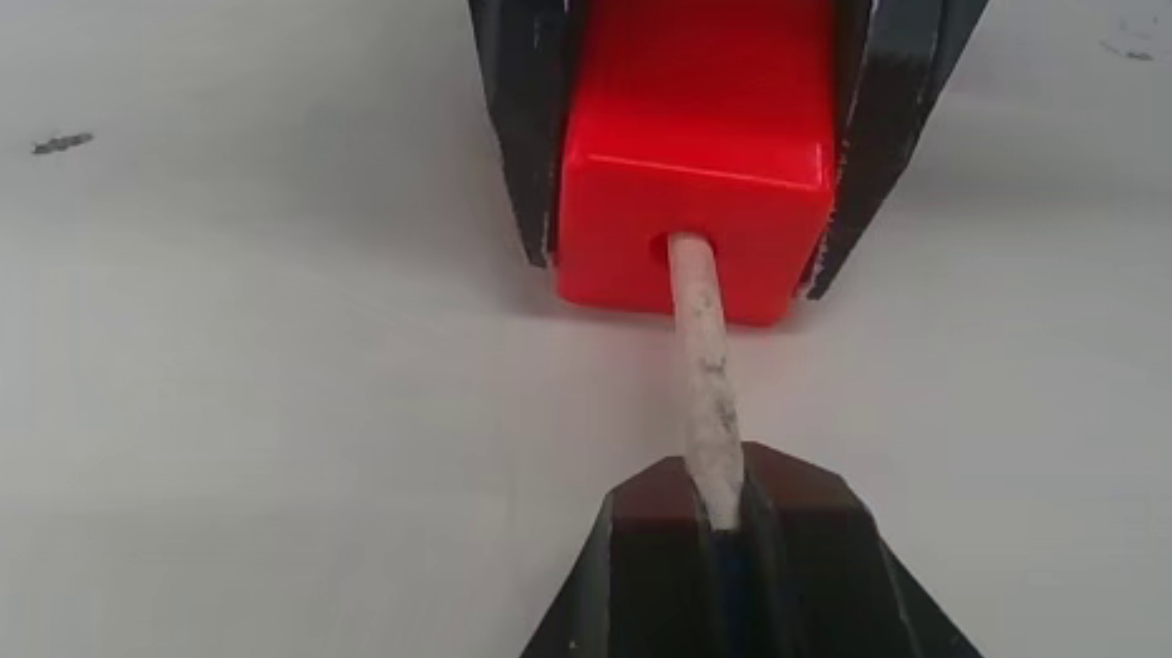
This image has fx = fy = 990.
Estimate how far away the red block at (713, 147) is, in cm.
10.4
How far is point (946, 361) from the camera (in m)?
0.131
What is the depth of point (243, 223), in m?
0.136
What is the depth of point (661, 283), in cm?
12.2
